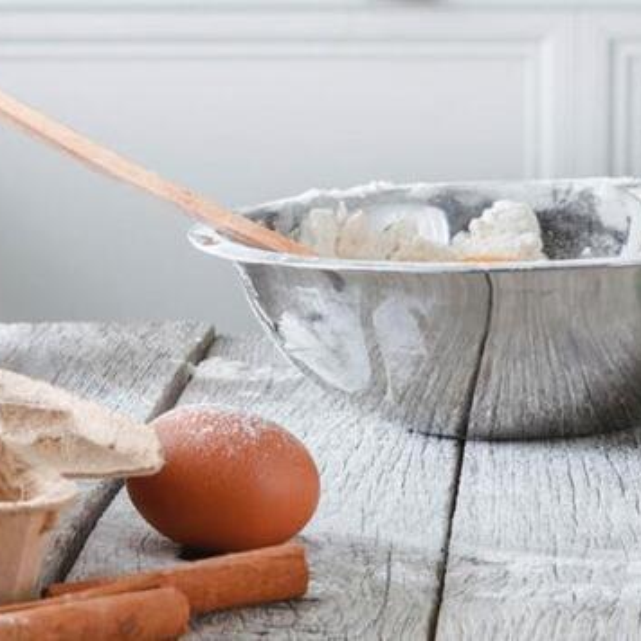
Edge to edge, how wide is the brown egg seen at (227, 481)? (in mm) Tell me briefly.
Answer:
Approximately 43mm.
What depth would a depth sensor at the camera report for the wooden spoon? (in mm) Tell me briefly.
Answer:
1142mm from the camera.
